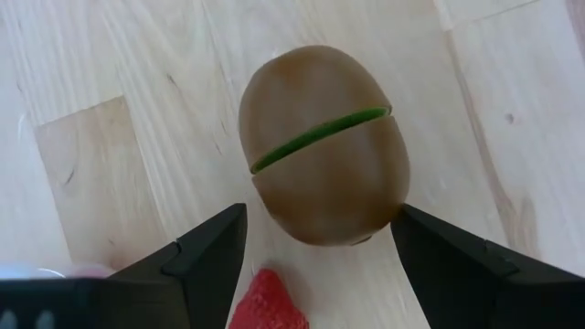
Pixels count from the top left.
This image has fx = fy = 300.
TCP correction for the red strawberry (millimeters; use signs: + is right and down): (-20, +28)
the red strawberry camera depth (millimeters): 104
